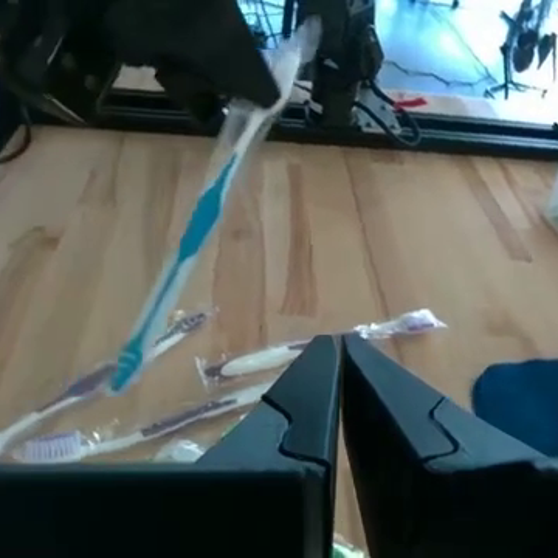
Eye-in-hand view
**Question:** Tell me if the toothbrush seen at (61, 448) is further right than the fingers.
**Answer:** No

**Question:** How much more must the gripper move forward for its fingers to be level with the toothbrush seen at (61, 448)? Tell me briefly.
**Answer:** 144 mm.

